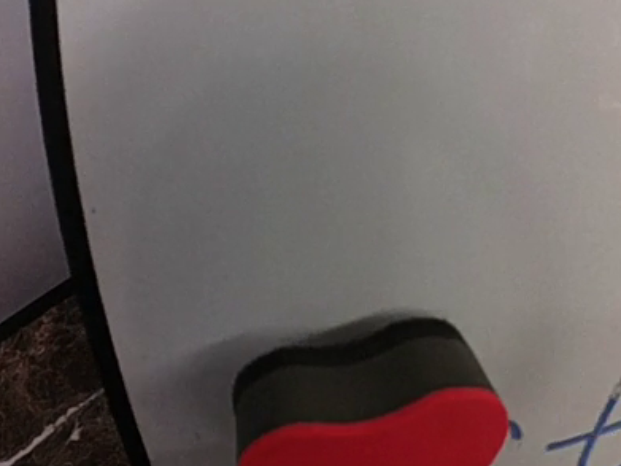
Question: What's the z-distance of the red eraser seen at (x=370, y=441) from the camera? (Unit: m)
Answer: About 0.068 m.

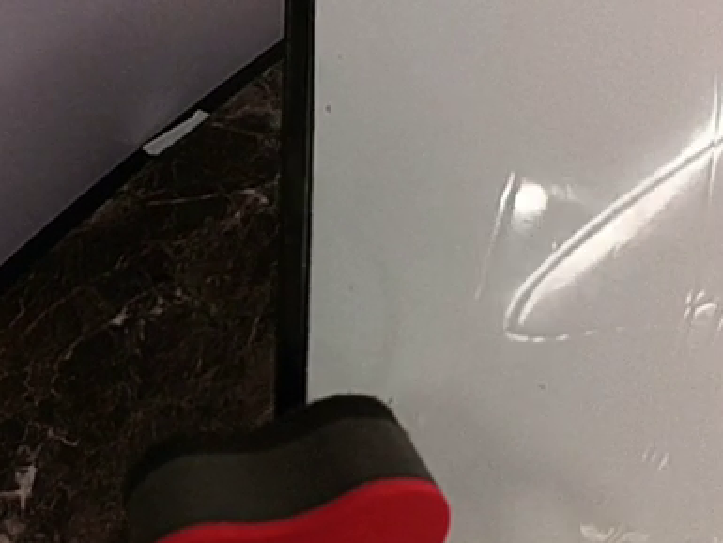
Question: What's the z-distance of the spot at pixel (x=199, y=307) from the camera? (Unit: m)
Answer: About 0.306 m.

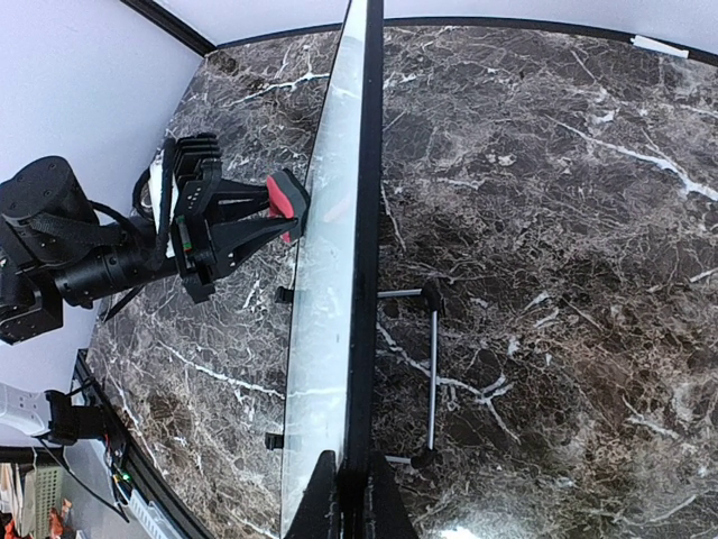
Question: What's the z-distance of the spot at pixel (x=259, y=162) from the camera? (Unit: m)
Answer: About 0.490 m.

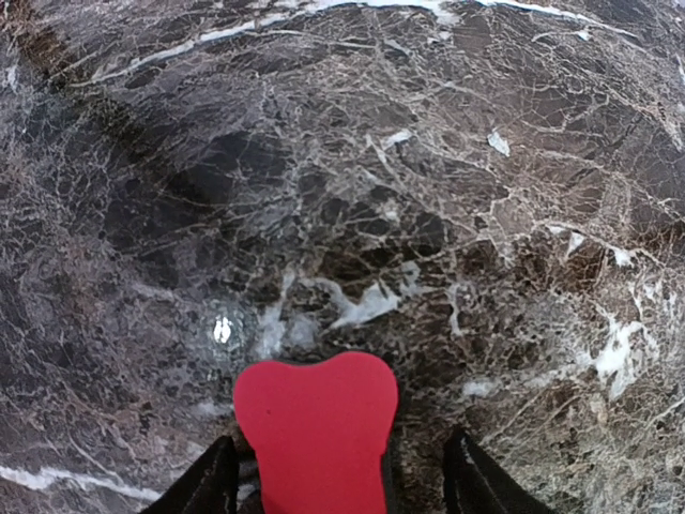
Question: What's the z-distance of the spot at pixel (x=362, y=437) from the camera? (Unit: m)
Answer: About 0.079 m.

